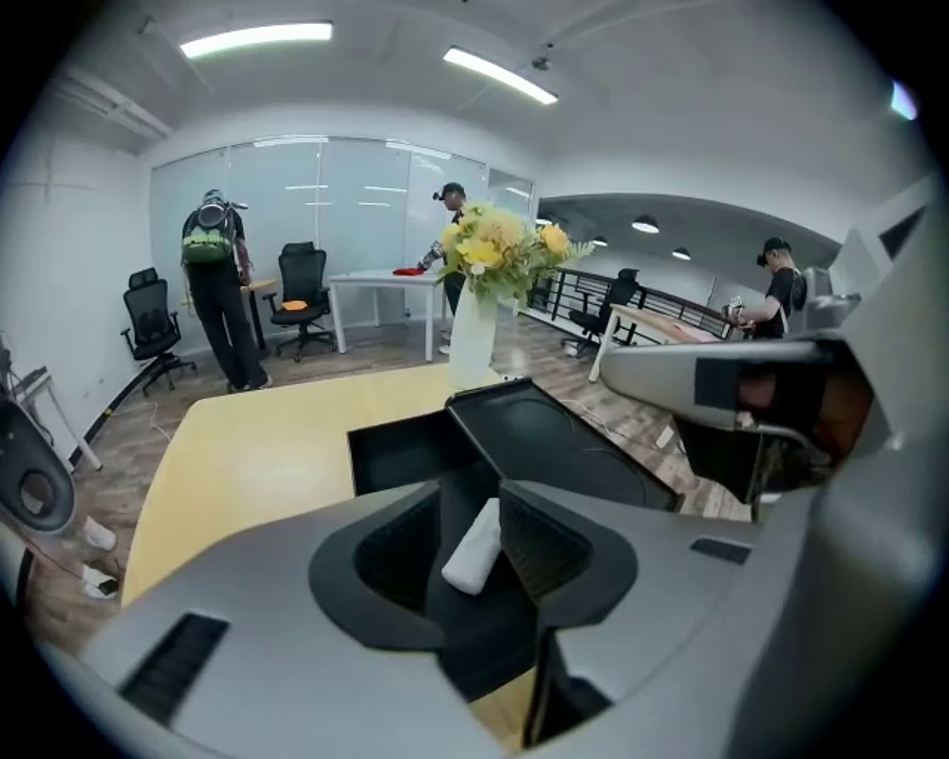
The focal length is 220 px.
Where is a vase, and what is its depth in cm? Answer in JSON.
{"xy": [476, 317], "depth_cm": 30.8}
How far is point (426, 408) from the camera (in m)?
0.33
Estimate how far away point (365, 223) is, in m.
2.16
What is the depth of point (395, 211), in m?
2.25
